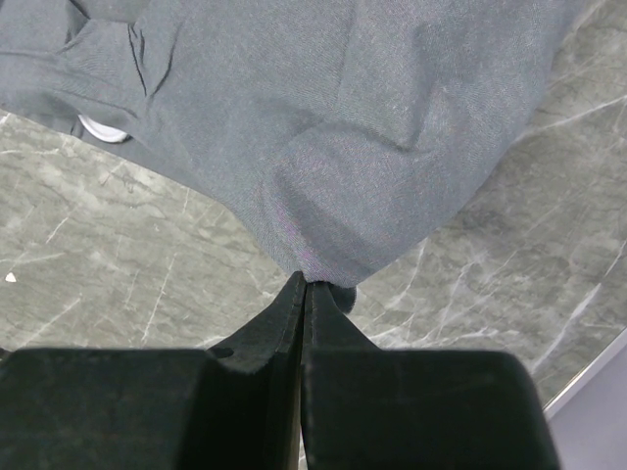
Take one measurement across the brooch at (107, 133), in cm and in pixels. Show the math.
Real size ≈ 3.2 cm
Edges: (80, 122), (123, 140)
Size in pixels = √((123 − 80)² + (140 − 122)²) = 47 px
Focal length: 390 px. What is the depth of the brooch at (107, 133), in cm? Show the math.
Distance from the camera = focal length × real size / size in pixels = 390 × 3.2 / 47 = 26.6 cm
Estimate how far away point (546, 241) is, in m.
0.266
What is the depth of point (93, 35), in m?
0.238
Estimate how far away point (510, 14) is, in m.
0.203
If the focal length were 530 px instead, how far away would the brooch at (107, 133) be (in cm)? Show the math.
Distance from the camera = focal length × real size / size in pixels = 530 × 3.2 / 47 = 36.1 cm
